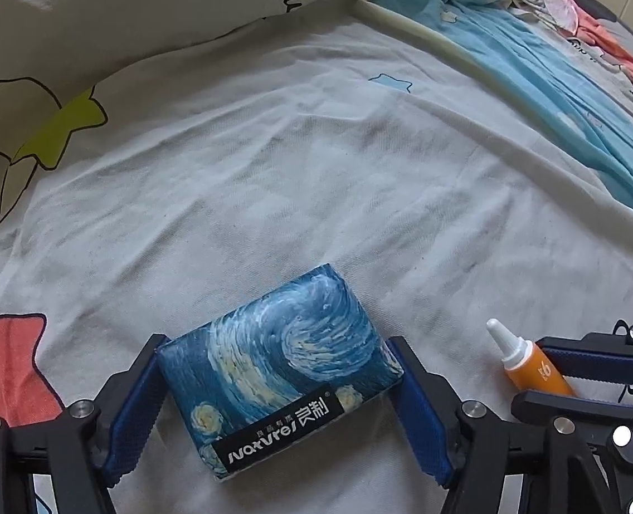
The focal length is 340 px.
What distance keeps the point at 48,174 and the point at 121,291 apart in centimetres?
8.8

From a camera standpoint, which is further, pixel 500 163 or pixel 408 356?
pixel 500 163

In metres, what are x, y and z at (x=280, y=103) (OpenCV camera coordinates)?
(-0.018, -0.084, 0.174)

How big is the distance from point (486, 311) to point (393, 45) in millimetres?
209

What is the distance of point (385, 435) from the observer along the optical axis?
107mm

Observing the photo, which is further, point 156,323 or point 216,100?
point 216,100

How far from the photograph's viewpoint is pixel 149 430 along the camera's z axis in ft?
0.268

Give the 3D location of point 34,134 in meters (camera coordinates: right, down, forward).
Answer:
(-0.166, -0.074, 0.143)

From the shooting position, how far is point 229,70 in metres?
0.185

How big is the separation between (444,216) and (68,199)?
17.8cm

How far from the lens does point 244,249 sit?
5.20 inches

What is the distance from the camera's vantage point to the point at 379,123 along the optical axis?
0.564ft

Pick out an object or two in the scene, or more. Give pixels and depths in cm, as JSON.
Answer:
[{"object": "light blue sheet strip", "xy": [541, 66], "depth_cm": 27.5}, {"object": "small tissue pack", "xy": [285, 361], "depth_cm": 9.3}, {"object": "tube", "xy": [527, 364], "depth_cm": 10.5}, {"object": "bed sheet", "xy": [291, 183], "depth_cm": 14.9}]

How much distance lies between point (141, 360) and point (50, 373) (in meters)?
0.050

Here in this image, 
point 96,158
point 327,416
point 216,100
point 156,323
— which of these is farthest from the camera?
point 216,100

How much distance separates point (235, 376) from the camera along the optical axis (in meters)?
0.089

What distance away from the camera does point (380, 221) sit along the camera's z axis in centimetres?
14.5

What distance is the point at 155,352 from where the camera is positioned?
0.310ft
